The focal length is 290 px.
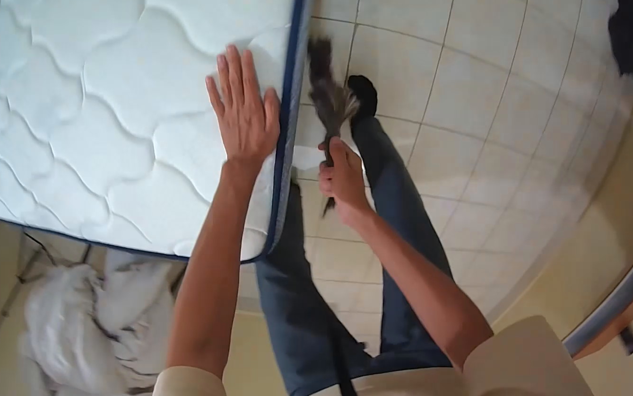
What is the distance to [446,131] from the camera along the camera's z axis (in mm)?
1039

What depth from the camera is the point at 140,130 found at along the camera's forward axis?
441 millimetres

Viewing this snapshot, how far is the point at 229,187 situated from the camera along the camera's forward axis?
1.271 ft

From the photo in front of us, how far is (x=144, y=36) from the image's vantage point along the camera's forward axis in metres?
0.345

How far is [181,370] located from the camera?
0.207 meters

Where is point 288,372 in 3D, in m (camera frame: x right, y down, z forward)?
(-0.051, 0.323, 0.471)

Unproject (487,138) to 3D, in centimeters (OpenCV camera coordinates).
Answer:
(71.9, -26.0, 105.8)

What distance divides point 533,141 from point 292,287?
47.92 inches

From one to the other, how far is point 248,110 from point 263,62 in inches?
2.92

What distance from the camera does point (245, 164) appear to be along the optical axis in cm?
41.1

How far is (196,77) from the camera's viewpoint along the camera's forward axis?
386 mm

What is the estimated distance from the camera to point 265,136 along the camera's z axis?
0.409m

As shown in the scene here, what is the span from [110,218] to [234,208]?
1.408ft

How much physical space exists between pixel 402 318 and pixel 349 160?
10.59 inches

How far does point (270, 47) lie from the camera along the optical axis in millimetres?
370

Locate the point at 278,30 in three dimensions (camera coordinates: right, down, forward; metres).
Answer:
(-0.053, -0.235, 0.356)
